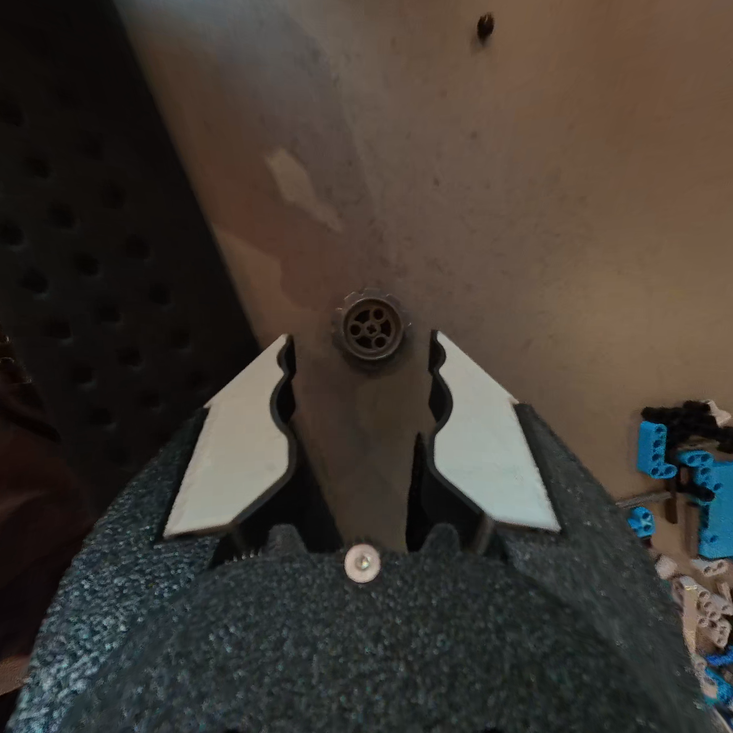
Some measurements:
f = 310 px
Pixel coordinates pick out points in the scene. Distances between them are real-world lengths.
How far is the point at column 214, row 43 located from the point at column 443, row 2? 110 mm
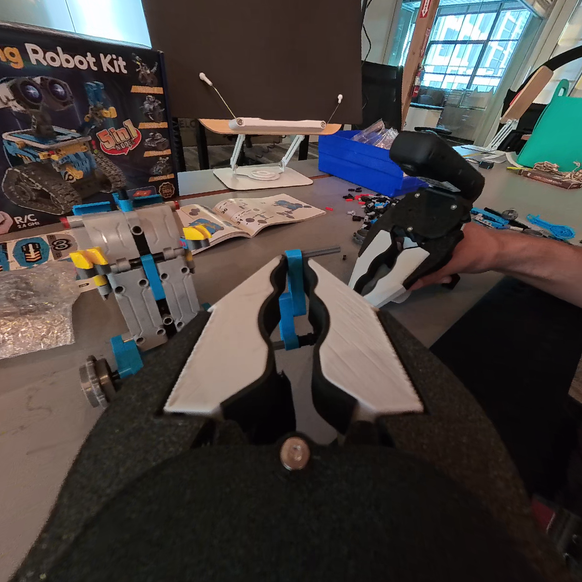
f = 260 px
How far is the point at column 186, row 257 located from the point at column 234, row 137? 2732 mm
